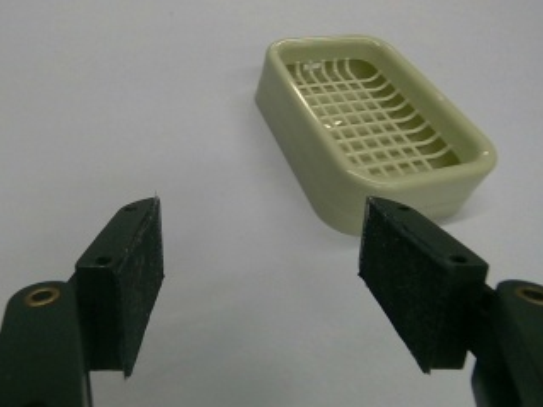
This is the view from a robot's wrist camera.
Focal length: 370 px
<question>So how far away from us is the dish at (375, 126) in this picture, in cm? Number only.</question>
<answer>20.2</answer>
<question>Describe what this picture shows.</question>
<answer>A pale green, rectangular soap dish with a grid inside sits on a plain, light surface, with two black gripper fingers in the foreground.</answer>
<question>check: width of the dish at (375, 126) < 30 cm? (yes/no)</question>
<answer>yes</answer>
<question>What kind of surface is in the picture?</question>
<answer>A plain, pale, flat surface</answer>
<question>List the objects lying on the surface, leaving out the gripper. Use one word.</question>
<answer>Dish</answer>
